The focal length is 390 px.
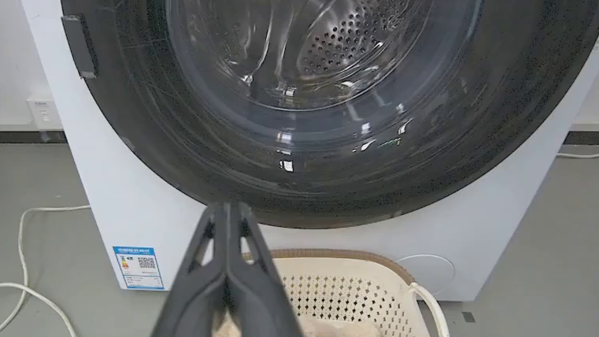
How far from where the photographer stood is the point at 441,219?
0.560 metres

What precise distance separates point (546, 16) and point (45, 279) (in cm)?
85.6

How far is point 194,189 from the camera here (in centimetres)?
46.3

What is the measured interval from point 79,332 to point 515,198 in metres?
0.700

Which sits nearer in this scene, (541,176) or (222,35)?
(222,35)

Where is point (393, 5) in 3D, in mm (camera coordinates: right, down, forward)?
(96, -170, 432)

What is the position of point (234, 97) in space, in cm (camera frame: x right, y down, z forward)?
(-8.0, -8.7, 47.0)

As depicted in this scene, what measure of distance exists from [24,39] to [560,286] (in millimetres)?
1325

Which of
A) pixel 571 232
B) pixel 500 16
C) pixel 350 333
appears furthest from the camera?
pixel 571 232

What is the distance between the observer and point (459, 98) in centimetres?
43.2

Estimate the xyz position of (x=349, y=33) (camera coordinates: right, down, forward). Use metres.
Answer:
(0.052, -0.149, 0.447)

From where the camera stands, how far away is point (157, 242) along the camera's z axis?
0.569 metres

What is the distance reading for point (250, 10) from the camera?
42.4cm

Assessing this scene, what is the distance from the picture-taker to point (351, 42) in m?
0.453

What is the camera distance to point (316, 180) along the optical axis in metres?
0.466

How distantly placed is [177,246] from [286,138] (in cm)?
24.7

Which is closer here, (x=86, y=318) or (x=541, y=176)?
(x=541, y=176)

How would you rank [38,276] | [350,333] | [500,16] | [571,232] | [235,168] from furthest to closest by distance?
[571,232]
[38,276]
[350,333]
[235,168]
[500,16]

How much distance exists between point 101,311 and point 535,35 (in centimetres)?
72.4

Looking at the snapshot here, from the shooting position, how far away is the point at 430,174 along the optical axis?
46.1 centimetres

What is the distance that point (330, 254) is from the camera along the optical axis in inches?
22.98

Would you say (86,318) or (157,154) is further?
(86,318)

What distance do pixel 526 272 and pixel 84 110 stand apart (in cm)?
81.5
